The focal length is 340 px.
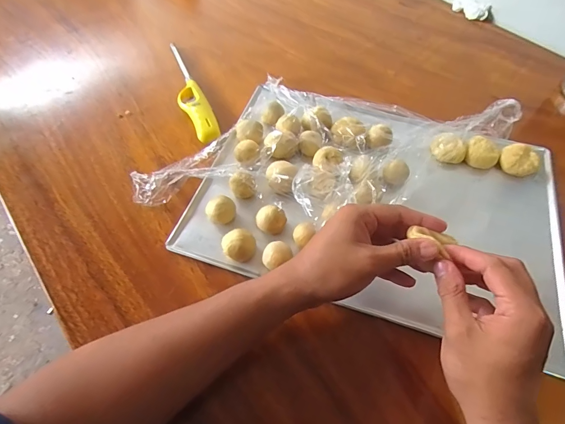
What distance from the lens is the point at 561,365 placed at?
345mm

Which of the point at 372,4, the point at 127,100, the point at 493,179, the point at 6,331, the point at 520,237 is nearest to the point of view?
the point at 520,237

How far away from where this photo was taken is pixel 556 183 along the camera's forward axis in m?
0.475

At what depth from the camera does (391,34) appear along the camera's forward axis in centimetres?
69.1

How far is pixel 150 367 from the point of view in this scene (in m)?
0.274

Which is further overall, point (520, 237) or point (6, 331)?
point (6, 331)

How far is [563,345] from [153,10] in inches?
36.36

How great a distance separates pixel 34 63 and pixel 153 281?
19.81 inches

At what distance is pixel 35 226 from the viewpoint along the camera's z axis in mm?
429

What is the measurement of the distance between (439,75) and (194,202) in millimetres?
500

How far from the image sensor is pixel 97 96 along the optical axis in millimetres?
561

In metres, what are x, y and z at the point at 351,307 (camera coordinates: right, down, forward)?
(0.077, 0.106, 0.376)

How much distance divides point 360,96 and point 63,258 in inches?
19.86

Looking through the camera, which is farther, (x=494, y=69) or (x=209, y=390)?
(x=494, y=69)

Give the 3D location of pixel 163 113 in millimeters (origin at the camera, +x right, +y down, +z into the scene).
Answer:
(-190, -156, 542)

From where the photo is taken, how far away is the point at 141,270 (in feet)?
1.299

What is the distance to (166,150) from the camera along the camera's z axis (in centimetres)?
50.4

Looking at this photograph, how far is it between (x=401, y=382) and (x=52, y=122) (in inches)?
23.17

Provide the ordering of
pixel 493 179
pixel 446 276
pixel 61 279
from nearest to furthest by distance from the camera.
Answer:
pixel 446 276 < pixel 61 279 < pixel 493 179

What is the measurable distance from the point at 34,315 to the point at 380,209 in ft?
4.288

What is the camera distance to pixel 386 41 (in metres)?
0.676

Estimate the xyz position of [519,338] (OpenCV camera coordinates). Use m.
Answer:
(0.170, 0.091, 0.246)

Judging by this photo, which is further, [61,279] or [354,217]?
[61,279]
